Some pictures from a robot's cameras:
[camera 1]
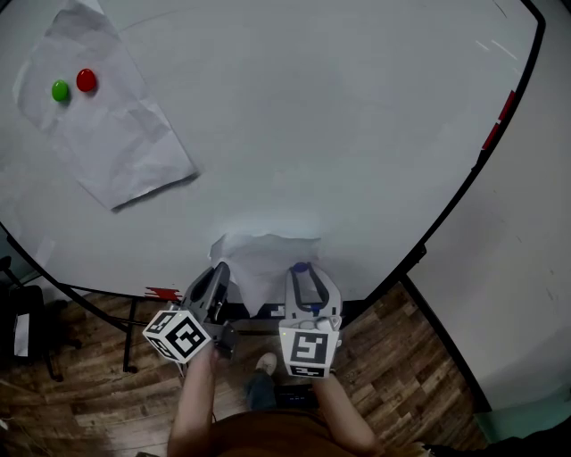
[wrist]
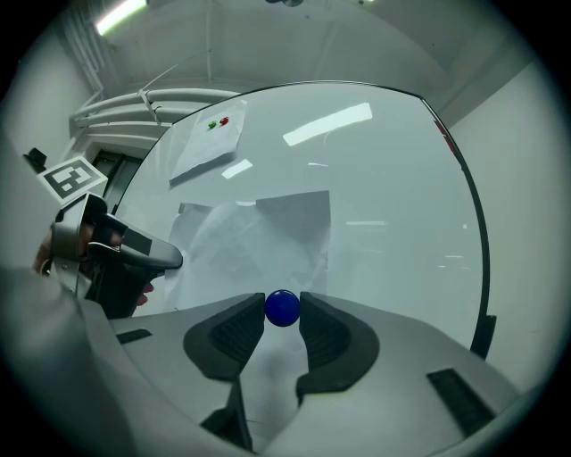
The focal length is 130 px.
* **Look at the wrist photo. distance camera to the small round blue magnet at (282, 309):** 3.9 inches.
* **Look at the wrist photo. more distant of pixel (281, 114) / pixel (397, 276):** Pixel (281, 114).
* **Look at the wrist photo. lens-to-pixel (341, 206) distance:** 5.9 inches.
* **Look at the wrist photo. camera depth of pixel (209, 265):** 6.3 inches.
